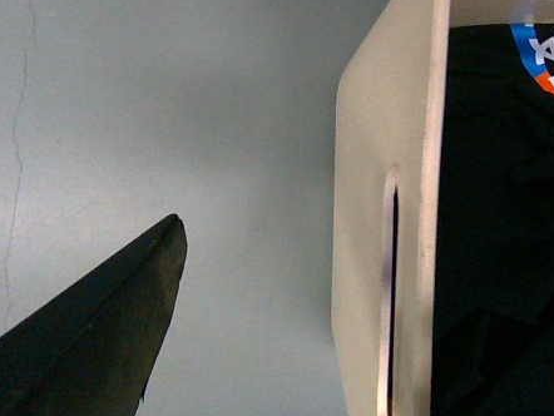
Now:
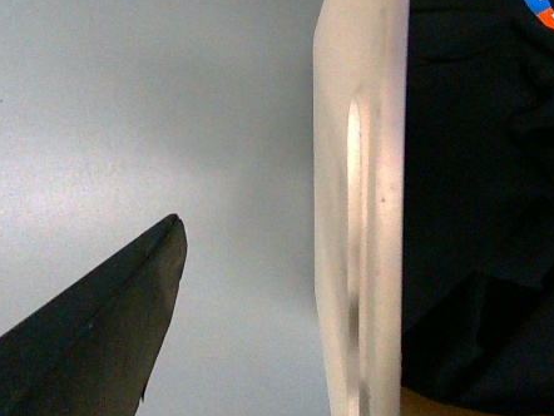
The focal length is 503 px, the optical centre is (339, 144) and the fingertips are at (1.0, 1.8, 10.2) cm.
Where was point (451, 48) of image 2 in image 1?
[460, 107]
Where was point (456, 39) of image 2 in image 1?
[464, 98]
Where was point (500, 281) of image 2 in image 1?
[500, 316]
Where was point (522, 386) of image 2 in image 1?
[518, 412]
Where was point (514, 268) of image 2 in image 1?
[513, 305]
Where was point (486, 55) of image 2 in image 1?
[490, 114]
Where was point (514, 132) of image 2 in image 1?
[515, 182]
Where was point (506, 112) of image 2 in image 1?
[507, 163]
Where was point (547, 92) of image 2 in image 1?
[543, 147]
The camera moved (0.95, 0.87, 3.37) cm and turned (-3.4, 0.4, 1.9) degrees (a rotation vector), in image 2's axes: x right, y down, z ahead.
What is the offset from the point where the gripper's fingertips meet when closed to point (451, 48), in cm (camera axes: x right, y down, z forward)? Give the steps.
Same point in image 1: (460, 107)
Lens distortion: small
With the camera's turn undone = (460, 107) rotated by (3.4, -0.4, -1.9) degrees = (455, 73)
Disparity in y = 73 − 48 = 25 px
Pixels from centre = 73 − 144 = -71 px
Depth = (focal length × move down − pixels from centre × move ahead) ÷ disparity = (503 × 0.87 − (-71) × 3.37) ÷ 25 = (437.61 − (-239.27)) ÷ 25 = 676.88 ÷ 25 = 27.1 cm
Right of the camera = (x − centre x) × depth ÷ focal length = (451 − 339) × 27.1 ÷ 503 = 6.0 cm
Down from the camera = (y − centre y) × depth ÷ focal length = (48 − 144) × 27.1 ÷ 503 = -5.2 cm
From the fingertips = (right, down, depth) − fingertips = (6.0, -5.2, 27.1) − (1.0, 1.8, 10.2) = (5.0, -7.0, 16.9) cm
Is that point where the fingertips would close? no
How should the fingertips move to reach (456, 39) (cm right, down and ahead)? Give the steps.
Same point in image 1: (464, 98)
Lens distortion: small
With the camera's turn undone = (464, 98) rotated by (3.4, -0.4, -1.9) degrees = (459, 64)
Disparity in y = 64 − 39 = 25 px
Pixels from centre = 64 − 144 = -80 px
Depth = (focal length × move down − pixels from centre × move ahead) ÷ disparity = (503 × 0.87 − (-80) × 3.37) ÷ 25 = (437.61 − (-269.6)) ÷ 25 = 707.21 ÷ 25 = 28.3 cm
Right of the camera = (x − centre x) × depth ÷ focal length = (456 − 339) × 28.3 ÷ 503 = 6.6 cm
Down from the camera = (y − centre y) × depth ÷ focal length = (39 − 144) × 28.3 ÷ 503 = -5.9 cm
From the fingertips = (right, down, depth) − fingertips = (6.6, -5.9, 28.3) − (1.0, 1.8, 10.2) = (5.6, -7.7, 18.1) cm
Is that point where the fingertips would close? no
